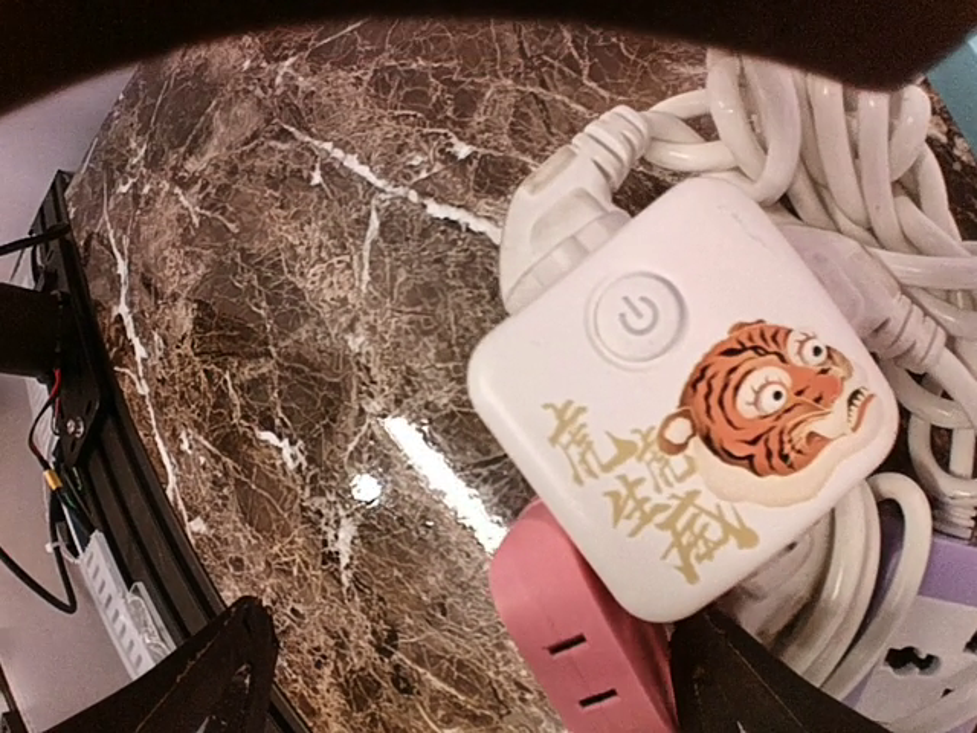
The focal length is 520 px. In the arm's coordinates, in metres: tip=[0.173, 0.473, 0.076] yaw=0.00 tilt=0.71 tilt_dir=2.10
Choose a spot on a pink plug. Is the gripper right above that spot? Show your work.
Pink plug: at (599, 660)
Spot straight below the gripper: (561, 566)
Gap right in the picture ≈ 0.026 m
Gap up in the picture ≈ 0.000 m
Picture right, in the arm's axes = (cos(yaw), sin(yaw)) = (cos(0.00), sin(0.00)) = (1.000, 0.000)
Picture up, in the arm's axes = (-sin(yaw), cos(yaw)) = (0.000, 1.000)
Move = gap right · picture right + gap up · picture up = 0.026 · (1.000, 0.000) + 0.000 · (0.000, 1.000) = (0.026, 0.000) m
Target = tip + move = (0.173, 0.473) + (0.026, 0.000) = (0.199, 0.473) m
Length of the move = √(0.026² + 0.000²) = 0.026 m
Lined up (within 0.02 m)? 0.026 ≥ 0.02, so no
